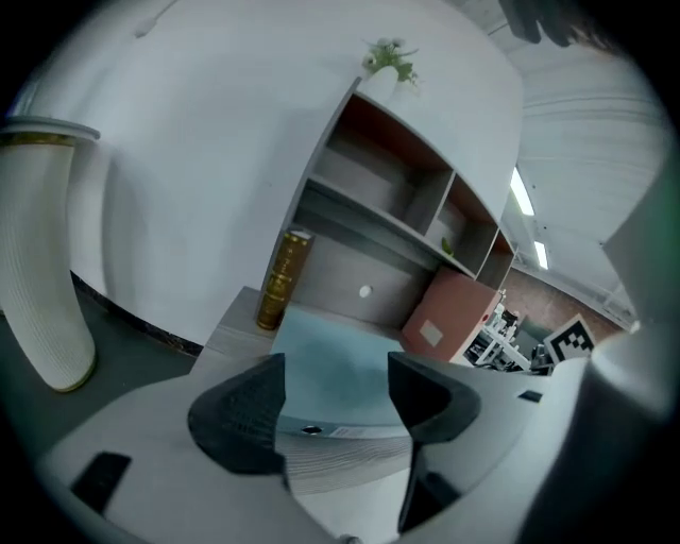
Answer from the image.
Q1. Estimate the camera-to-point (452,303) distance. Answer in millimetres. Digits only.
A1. 459

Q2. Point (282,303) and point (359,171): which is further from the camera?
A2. point (359,171)

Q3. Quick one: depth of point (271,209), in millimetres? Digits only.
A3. 400

